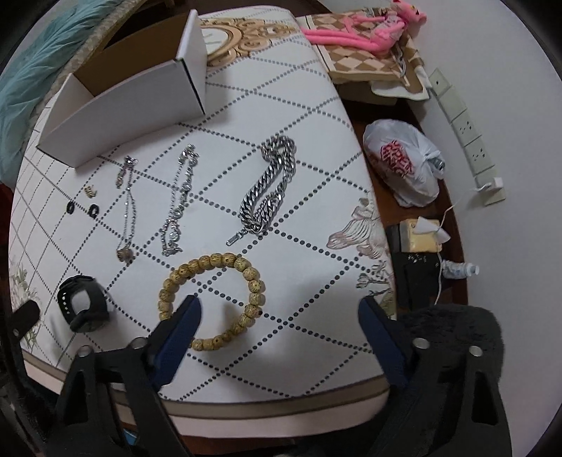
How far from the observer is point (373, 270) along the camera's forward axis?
151 mm

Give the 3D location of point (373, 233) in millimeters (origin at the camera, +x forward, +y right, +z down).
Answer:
(156, 73, -4)

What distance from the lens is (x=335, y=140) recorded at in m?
0.166

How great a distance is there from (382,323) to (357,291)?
0.070 metres

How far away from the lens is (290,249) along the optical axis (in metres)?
0.153

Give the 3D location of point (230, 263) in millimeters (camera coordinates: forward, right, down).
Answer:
(149, -34, 17)

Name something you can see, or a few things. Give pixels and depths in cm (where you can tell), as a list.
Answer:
- bead bracelet [214, 294]
- white plastic bag [404, 162]: 45.8 cm
- pink plush toy [365, 31]
- thick silver chain [270, 186]
- power strip [470, 144]

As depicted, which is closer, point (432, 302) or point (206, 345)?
point (206, 345)

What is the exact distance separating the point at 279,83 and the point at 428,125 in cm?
67.5

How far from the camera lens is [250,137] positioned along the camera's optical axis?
165 mm

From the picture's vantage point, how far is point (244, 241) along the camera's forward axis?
6.04 inches

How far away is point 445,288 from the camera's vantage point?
564mm

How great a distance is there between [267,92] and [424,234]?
55.9 centimetres

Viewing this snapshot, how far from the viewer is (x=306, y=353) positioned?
0.469 feet

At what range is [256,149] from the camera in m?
0.163

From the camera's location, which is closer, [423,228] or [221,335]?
[221,335]

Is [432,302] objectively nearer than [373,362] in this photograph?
No

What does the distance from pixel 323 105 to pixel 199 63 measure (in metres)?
0.127
